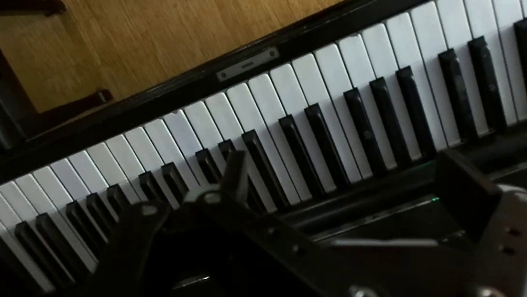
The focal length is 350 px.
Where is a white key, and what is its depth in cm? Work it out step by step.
Location: (401, 34)
Edge pixels: (396, 16), (435, 146)
Size in the image = √((435 - 396)² + (146 - 16)²) = 136 px
True size ≈ 13.7 cm
Depth = focal length · true size / size in the image = 350 · 13.7 / 136 = 35.3 cm
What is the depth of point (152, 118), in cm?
37.7
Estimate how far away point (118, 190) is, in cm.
38.3
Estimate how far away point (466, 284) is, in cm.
7.3
